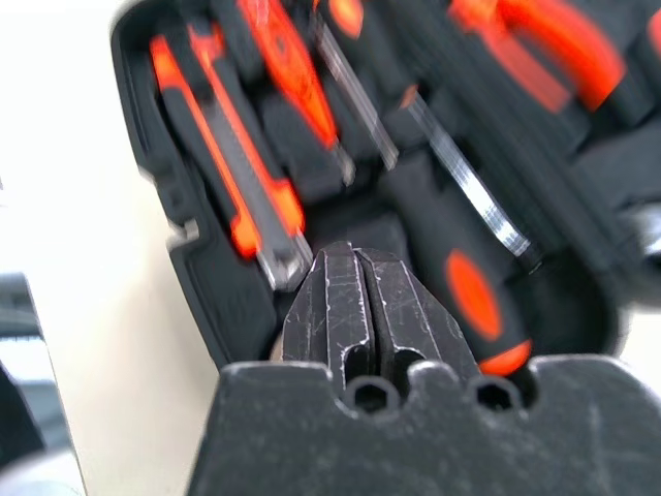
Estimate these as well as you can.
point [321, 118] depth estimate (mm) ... 185
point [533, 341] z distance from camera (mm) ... 154
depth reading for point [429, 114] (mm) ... 188
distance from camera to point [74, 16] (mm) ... 243
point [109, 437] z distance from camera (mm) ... 158
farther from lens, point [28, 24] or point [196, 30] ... point [28, 24]
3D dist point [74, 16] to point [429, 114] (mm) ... 219
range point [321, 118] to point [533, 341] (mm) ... 127
